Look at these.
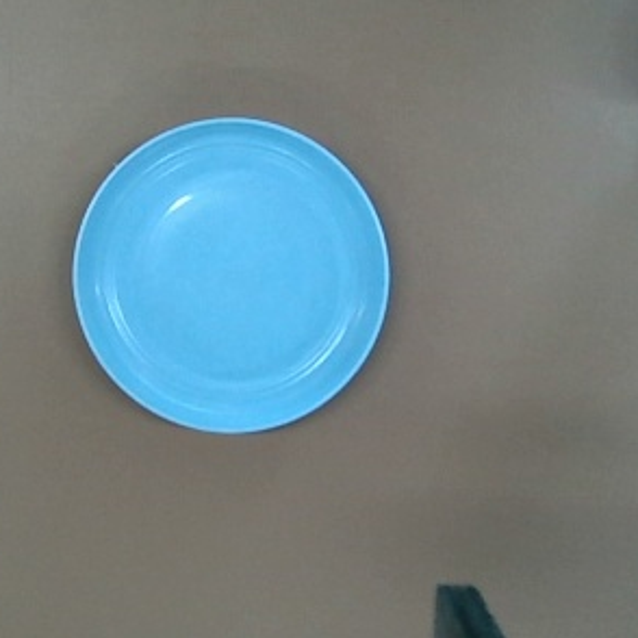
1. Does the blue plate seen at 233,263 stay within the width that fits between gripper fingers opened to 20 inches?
Yep
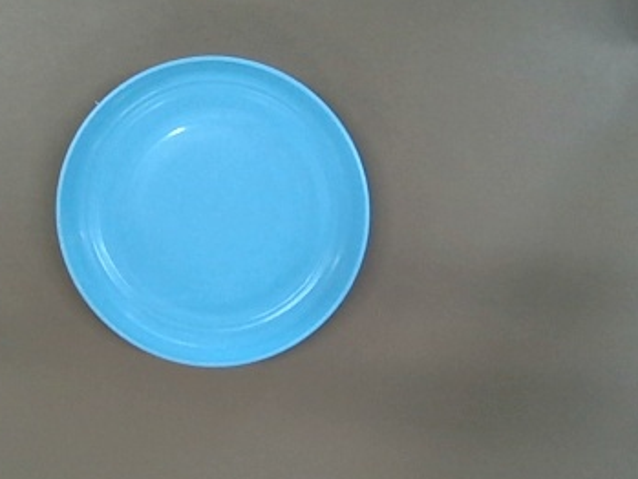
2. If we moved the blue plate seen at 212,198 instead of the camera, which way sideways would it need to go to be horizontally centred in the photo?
Right
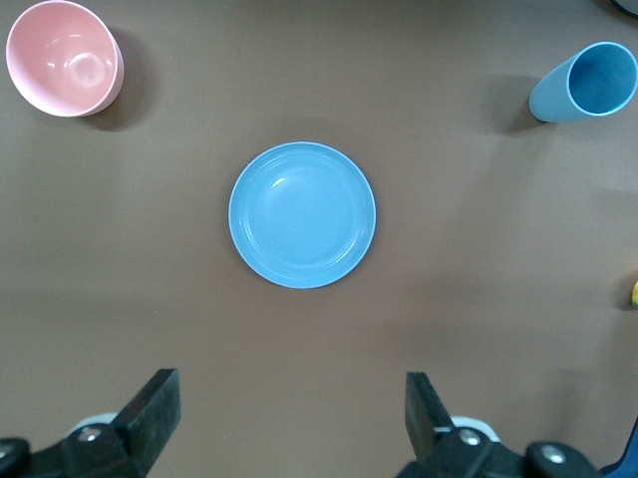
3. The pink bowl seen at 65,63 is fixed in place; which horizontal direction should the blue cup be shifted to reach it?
Left
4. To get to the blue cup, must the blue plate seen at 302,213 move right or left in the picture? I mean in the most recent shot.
Right
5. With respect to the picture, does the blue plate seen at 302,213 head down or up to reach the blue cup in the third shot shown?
Up
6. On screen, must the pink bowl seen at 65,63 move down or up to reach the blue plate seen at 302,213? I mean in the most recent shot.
Down
